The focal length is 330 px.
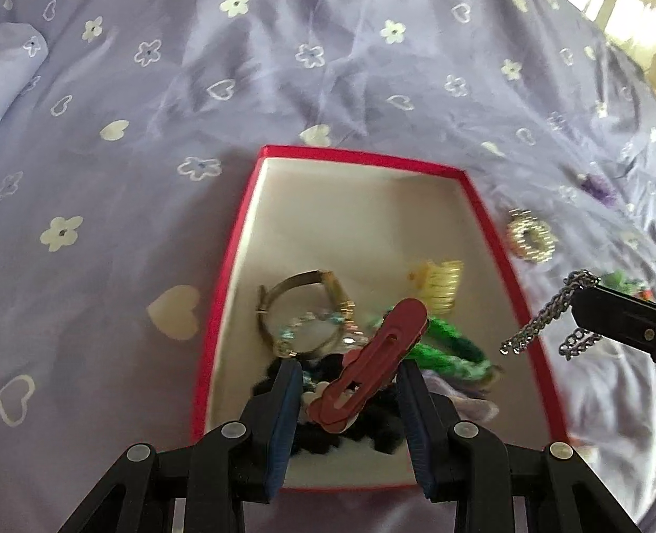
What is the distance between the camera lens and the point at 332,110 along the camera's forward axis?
38.4cm

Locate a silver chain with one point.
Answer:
[539,325]

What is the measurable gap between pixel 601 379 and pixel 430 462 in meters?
0.245

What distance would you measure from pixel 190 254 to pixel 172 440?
0.429 ft

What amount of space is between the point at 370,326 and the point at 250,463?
14.8cm

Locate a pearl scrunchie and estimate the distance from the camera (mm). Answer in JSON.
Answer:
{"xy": [533, 240], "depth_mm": 299}

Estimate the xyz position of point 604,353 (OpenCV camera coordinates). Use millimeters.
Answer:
(256, 76, 214)

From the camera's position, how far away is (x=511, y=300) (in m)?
0.222

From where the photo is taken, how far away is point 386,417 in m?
0.149

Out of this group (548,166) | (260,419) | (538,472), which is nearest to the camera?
(538,472)

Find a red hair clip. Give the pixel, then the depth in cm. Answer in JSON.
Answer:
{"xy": [369, 367], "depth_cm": 11.1}

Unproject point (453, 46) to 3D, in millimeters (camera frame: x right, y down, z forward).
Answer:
(204, -380, 436)

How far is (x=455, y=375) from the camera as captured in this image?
17.9 cm

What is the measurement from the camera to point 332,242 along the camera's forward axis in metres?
0.260

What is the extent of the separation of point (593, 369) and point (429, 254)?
0.181 meters

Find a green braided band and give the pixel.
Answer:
[449, 346]

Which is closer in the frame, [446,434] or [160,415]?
[446,434]

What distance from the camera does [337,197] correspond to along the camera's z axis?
0.296 meters

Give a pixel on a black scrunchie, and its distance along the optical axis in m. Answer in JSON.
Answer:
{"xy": [364, 425], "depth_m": 0.150}

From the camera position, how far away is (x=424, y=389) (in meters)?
0.094

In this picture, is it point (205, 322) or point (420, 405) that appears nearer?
point (420, 405)

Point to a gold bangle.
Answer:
(300, 309)

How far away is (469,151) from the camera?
14.90 inches
